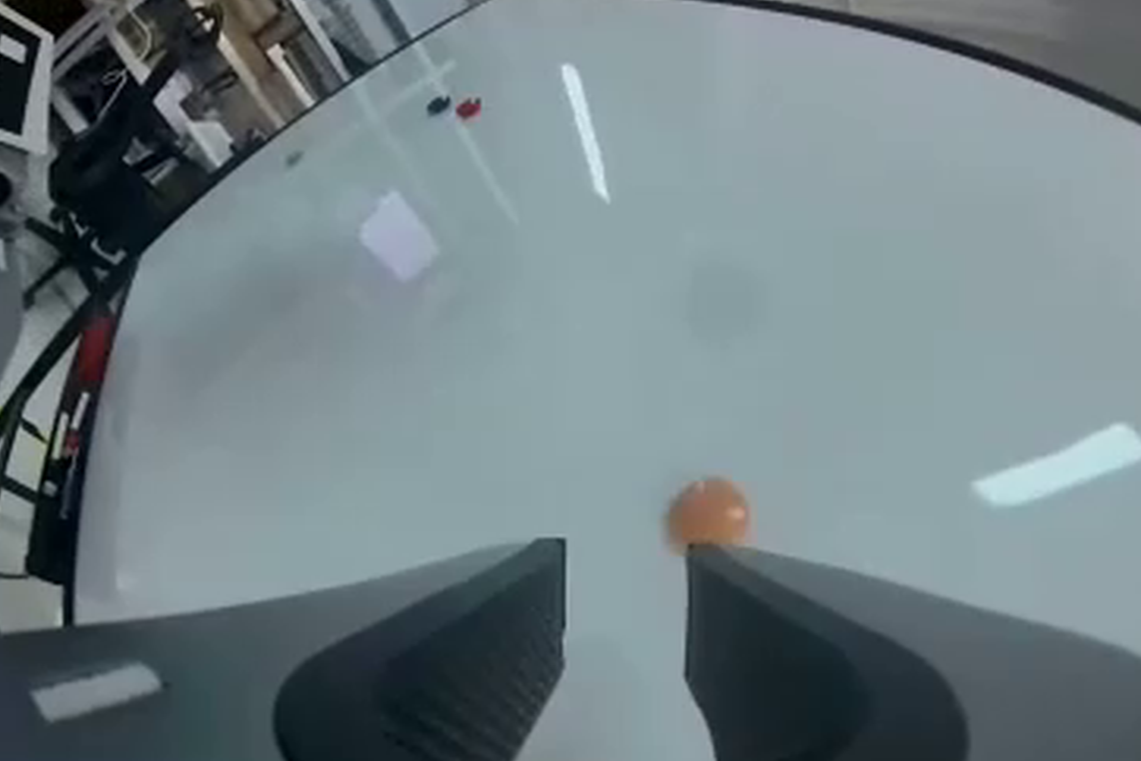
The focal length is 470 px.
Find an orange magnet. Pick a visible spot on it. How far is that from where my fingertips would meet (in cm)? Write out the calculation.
Where the fingertips would meet: at (601, 543), depth ≈ 10.7 cm
Orange magnet: at (711, 514), depth ≈ 18.8 cm
Ahead = object depth - fingertip depth = 18.8 - 10.7 = 8.1 cm
Right of the fingertips ≈ 4.1 cm
Down from the fingertips ≈ 2.8 cm
Total distance = √(ahead² + right² + down²) = √(8.1² + 4.1² + 2.8²) = 9.5 cm
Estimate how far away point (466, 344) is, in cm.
28.1
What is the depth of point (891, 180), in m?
0.272
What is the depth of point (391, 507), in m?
0.228
